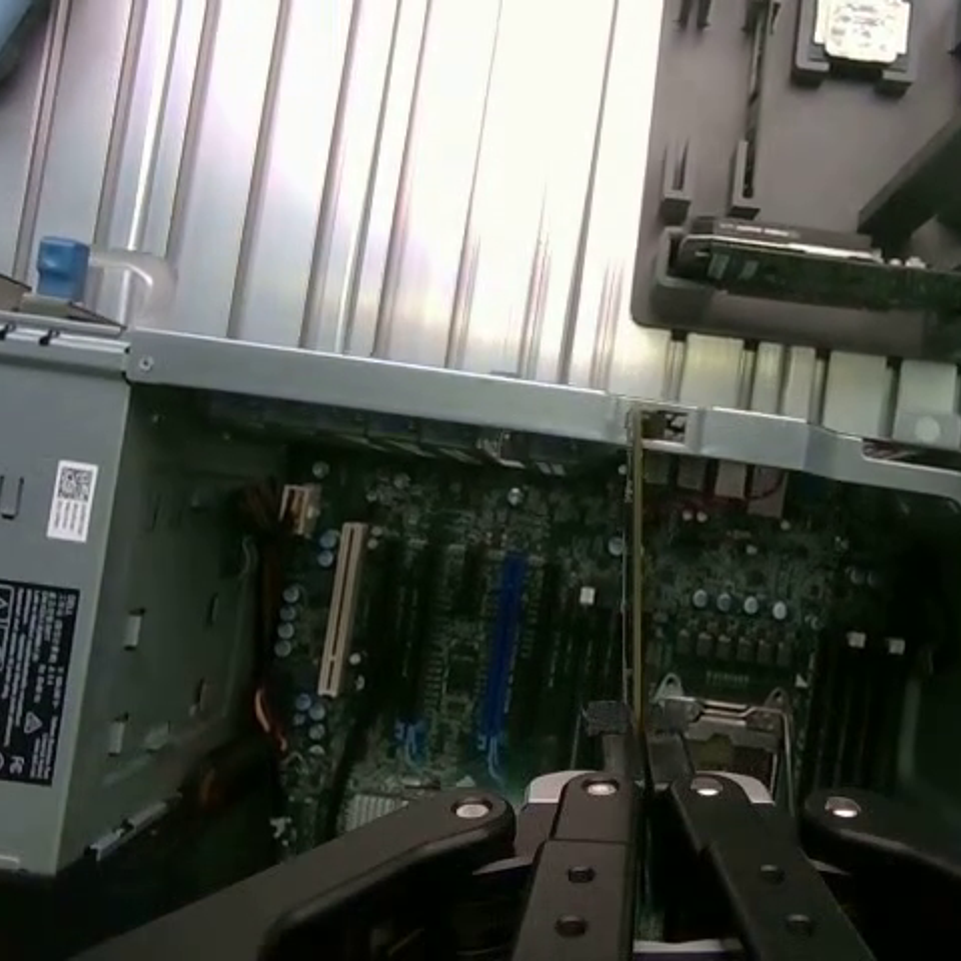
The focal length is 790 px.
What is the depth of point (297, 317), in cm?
42.4
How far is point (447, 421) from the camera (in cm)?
25.7
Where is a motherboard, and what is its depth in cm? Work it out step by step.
Location: (455, 615)
Edges: (267, 655), (888, 587)
Span in the image = sqrt((888 - 267)^2 + (655 - 587)^2) = 625 px
Actual span ≈ 31.8 cm
Depth = focal length * actual span / span in the image = 790 * 31.8 / 625 = 40.2 cm
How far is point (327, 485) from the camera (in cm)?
40.2
